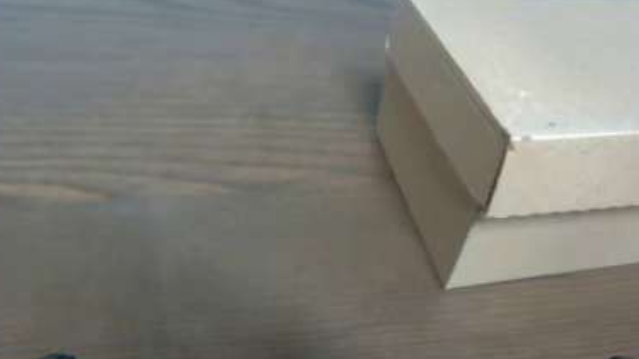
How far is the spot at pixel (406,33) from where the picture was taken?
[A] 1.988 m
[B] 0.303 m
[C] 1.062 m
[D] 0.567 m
B

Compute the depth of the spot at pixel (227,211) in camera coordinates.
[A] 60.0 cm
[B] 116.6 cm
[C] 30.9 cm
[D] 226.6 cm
C

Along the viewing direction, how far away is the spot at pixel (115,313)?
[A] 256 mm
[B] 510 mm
A

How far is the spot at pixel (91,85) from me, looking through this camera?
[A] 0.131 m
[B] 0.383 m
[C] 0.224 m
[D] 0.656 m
B

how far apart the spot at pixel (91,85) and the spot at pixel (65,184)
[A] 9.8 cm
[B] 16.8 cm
A

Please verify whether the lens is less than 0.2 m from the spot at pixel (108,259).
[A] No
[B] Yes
A

